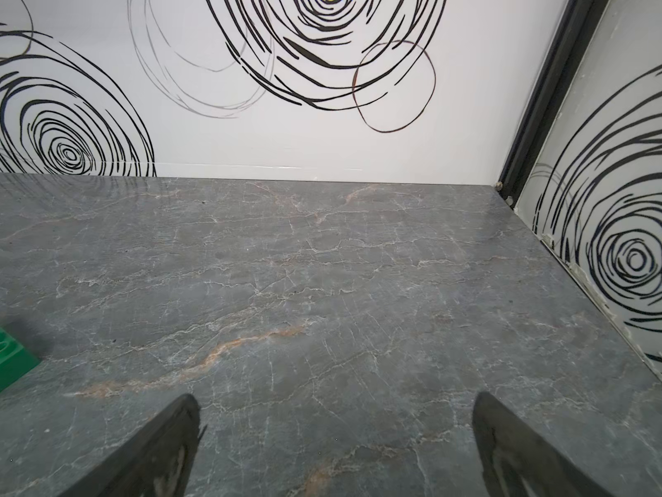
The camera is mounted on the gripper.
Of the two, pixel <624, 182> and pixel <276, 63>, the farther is pixel <276, 63>.
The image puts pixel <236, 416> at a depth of 7.5 inches.
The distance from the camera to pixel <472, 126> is 17.2 inches.
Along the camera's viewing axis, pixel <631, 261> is 11.2 inches out.
